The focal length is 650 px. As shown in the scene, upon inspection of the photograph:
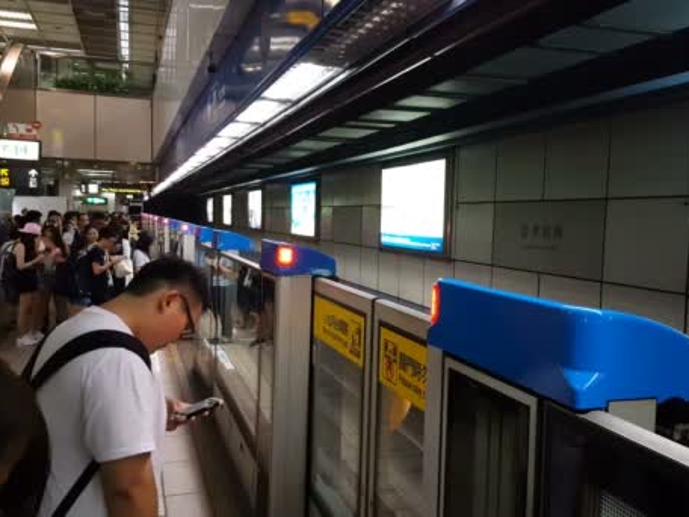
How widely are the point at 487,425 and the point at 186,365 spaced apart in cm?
674

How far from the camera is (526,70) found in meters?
4.00

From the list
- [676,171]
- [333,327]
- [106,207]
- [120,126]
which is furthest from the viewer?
[106,207]

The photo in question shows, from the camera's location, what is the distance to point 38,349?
5.69 feet

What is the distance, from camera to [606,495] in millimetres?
1021

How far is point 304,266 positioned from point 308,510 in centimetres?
112

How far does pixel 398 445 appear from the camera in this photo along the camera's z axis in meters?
2.27

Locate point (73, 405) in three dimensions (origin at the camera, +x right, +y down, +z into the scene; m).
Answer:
(-0.62, 0.34, 1.53)

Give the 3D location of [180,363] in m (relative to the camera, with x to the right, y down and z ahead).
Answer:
(-1.94, 1.25, 7.88)

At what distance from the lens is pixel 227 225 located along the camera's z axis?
22140 mm

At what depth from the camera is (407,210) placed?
8218 mm

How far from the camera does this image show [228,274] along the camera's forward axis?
16.8ft

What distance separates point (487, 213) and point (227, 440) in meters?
3.55

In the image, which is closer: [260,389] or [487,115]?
[260,389]

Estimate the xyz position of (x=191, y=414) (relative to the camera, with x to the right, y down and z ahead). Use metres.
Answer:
(-0.53, 0.54, 2.30)

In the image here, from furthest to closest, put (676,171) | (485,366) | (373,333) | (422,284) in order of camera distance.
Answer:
(422,284) → (676,171) → (373,333) → (485,366)

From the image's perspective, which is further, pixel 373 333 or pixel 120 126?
pixel 120 126

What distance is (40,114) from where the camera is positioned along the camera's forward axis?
62.3 ft

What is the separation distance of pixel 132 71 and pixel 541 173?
2325 centimetres

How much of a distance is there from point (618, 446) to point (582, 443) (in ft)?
0.38

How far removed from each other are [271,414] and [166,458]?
188cm

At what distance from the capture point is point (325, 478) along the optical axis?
116 inches

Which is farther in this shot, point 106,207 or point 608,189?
point 106,207
